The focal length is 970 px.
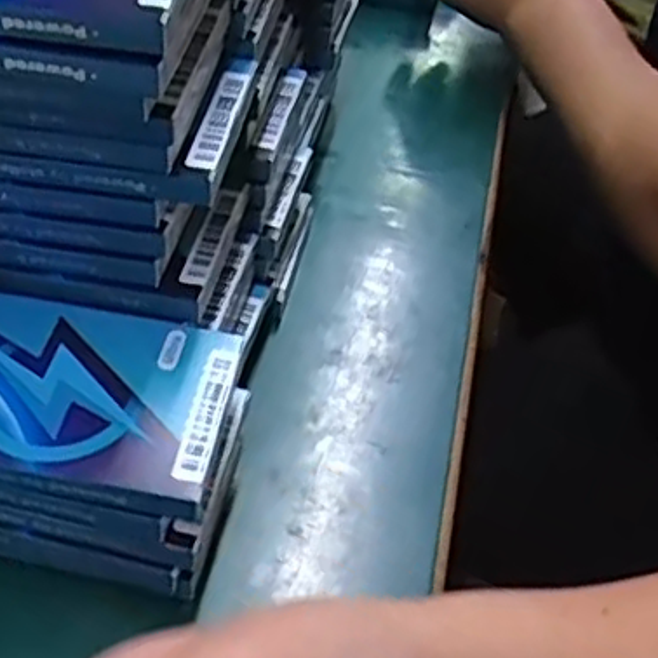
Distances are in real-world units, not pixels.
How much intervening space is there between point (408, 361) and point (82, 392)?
0.576 feet

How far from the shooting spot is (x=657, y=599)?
0.301m

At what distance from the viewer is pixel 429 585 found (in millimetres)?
375

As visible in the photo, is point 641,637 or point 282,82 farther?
point 282,82

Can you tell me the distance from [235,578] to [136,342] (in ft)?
0.314

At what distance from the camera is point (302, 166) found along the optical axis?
0.474m

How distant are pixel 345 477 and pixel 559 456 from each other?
304mm

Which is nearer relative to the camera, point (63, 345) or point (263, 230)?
point (63, 345)

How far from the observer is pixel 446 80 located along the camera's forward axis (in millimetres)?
676

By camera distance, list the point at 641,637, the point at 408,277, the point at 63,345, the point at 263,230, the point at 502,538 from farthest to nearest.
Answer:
the point at 502,538
the point at 408,277
the point at 263,230
the point at 63,345
the point at 641,637

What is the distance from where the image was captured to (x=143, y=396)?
340 mm

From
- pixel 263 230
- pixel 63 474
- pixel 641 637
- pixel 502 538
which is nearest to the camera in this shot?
pixel 641 637

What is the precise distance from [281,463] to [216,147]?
13.9 cm

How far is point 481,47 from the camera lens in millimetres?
686

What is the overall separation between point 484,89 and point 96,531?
45.0cm

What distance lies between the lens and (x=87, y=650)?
33.8cm

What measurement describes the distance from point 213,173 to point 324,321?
6.15 inches

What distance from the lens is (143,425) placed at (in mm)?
330

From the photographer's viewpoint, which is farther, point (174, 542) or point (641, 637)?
point (174, 542)

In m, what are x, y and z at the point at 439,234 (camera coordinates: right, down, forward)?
(0.059, -0.051, 0.531)

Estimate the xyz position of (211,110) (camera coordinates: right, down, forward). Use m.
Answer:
(-0.044, -0.081, 0.357)

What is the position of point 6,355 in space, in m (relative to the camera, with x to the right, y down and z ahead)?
(-0.117, 0.010, 0.344)

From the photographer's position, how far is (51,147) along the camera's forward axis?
0.329 meters
